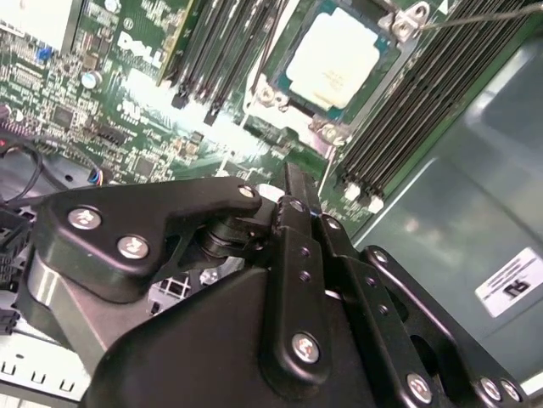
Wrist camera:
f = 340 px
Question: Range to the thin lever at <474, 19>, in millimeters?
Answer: Close to 148mm.

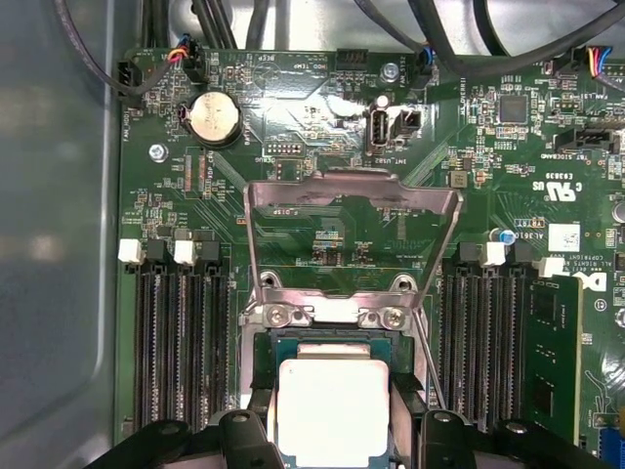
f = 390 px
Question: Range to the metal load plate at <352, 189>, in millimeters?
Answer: Close to 160mm.

